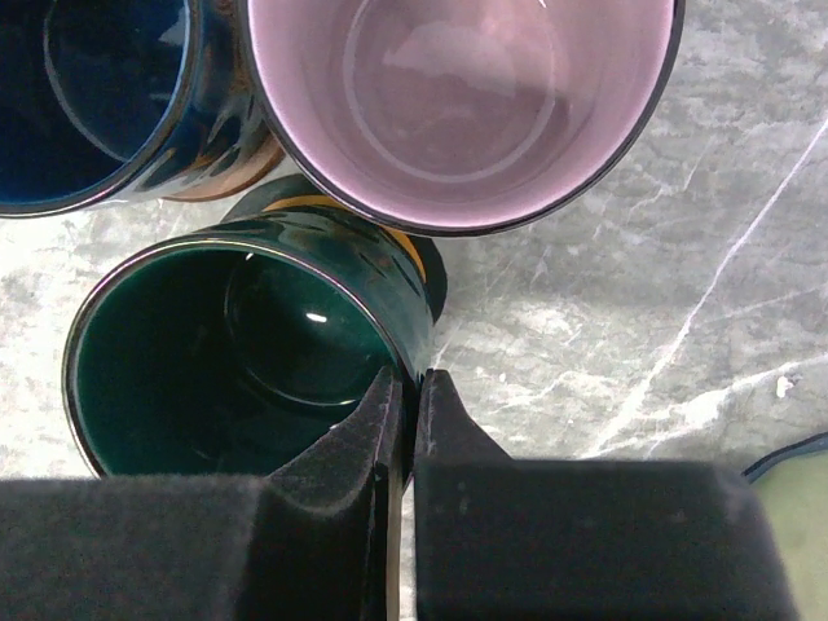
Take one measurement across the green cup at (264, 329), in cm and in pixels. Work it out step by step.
Physical size ≈ 12.8 cm
Edge pixels: (73, 429), (431, 243)
Apparent size = sqrt((431 - 73)^2 + (429 - 243)^2) = 403 px
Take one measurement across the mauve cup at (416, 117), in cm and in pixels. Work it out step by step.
Physical size ≈ 7.8 cm
Edge pixels: (269, 117), (648, 117)
Apparent size = 648 - 269 = 379 px
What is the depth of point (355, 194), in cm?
12.0
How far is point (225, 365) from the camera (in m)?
0.19
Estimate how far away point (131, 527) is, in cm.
3.2
